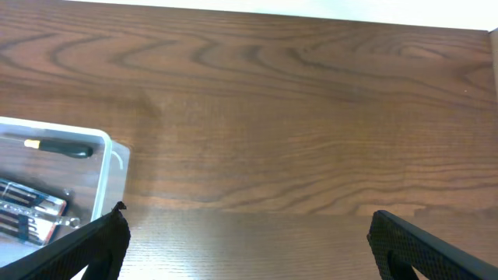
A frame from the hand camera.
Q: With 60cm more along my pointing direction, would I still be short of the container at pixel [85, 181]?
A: no
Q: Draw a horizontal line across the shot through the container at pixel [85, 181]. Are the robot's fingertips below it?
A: yes
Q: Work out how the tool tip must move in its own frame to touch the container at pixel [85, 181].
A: left by 25.5cm, down by 15.4cm, forward by 25.7cm
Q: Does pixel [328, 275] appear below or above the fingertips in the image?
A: below
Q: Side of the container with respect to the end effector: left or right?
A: left
